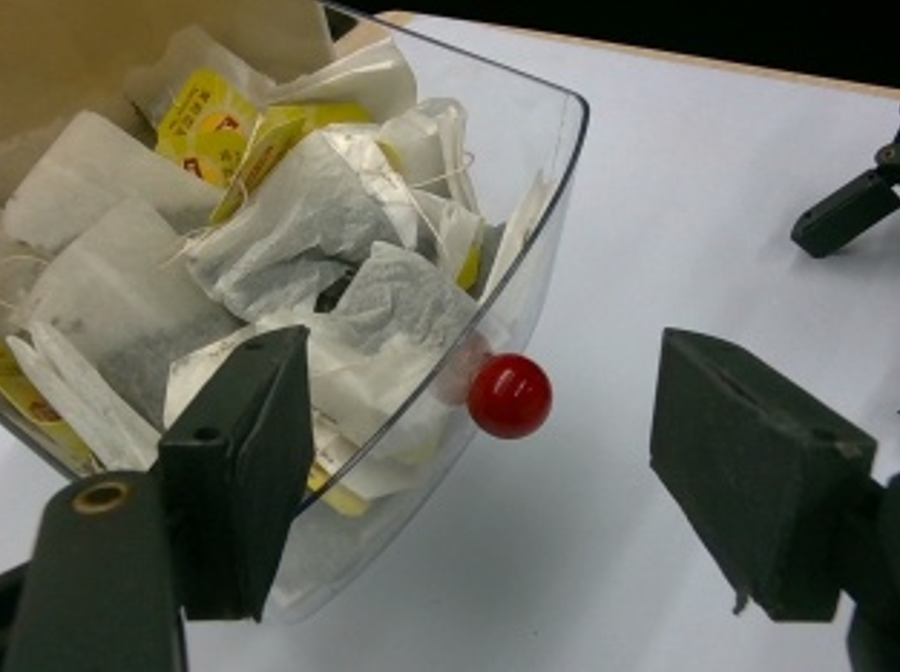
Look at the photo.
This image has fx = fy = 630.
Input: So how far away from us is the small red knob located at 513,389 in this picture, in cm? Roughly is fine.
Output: About 12 cm.
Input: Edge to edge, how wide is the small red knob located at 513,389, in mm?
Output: About 16 mm.
